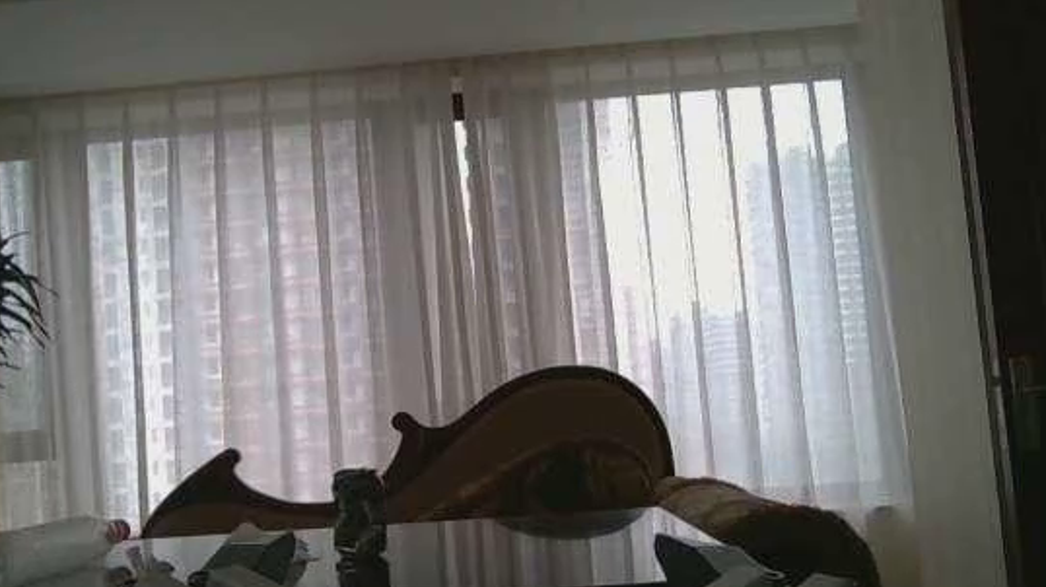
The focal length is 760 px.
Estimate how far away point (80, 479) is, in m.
2.959
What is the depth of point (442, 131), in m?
2.978
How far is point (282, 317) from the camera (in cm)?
295.6
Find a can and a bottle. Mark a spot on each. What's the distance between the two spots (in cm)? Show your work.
Can: pixel (356, 506), depth ≈ 83.4 cm
Bottle: pixel (47, 552), depth ≈ 85.5 cm
Gap across the image ≈ 35.9 cm
Depth gap = 85.5 - 83.4 = 2.1 cm
Straight-line distance = sqrt(gap across the image^2 + depth gap^2) = sqrt(35.9^2 + 2.1^2) = 36.0 cm
